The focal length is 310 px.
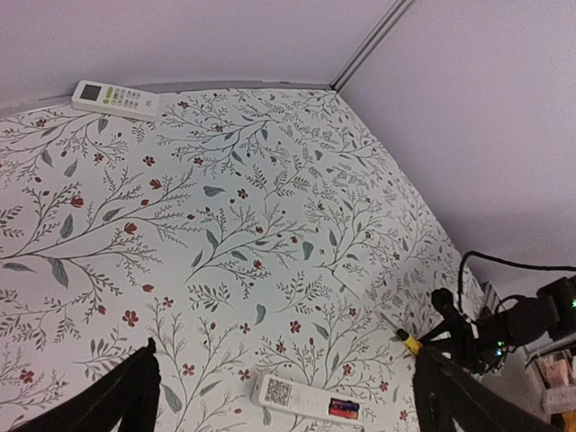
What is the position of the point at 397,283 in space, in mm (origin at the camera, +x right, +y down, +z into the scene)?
(199, 128, 513)

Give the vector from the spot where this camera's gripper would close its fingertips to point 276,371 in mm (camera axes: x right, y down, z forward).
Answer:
(-11, 132, 229)

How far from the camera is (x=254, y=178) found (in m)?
0.470

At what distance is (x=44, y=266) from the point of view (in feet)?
0.813

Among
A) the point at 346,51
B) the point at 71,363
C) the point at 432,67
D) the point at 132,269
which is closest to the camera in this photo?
the point at 71,363

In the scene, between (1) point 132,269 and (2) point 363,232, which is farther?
(2) point 363,232

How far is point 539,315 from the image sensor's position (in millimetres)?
289

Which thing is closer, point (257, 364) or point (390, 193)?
point (257, 364)

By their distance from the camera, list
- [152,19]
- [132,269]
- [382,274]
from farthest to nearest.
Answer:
1. [382,274]
2. [152,19]
3. [132,269]

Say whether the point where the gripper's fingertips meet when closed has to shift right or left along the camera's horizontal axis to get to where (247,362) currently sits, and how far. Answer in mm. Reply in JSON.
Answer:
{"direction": "left", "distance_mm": 42}

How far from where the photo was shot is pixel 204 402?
0.866 feet

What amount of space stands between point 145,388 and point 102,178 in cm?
32.9

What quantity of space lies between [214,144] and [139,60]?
0.195 meters

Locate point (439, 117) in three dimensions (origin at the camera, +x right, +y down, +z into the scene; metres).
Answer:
(0.400, -0.246, 0.705)

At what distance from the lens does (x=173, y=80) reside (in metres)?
0.507

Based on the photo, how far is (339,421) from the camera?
0.301 meters

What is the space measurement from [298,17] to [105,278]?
22.81 inches

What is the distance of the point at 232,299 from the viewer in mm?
347

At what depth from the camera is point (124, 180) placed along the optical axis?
35.2 centimetres

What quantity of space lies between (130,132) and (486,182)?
779mm

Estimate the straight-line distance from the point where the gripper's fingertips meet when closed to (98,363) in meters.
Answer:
0.245

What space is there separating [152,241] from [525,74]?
82.1cm

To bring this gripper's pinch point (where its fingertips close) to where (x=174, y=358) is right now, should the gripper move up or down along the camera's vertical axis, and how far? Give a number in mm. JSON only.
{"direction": "down", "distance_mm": 98}

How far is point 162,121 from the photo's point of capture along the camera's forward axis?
43.8cm

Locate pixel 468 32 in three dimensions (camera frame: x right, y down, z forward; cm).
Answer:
(45.4, -44.5, 58.0)

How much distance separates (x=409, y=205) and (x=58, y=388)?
0.724 m

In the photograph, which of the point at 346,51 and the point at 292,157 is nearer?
the point at 292,157
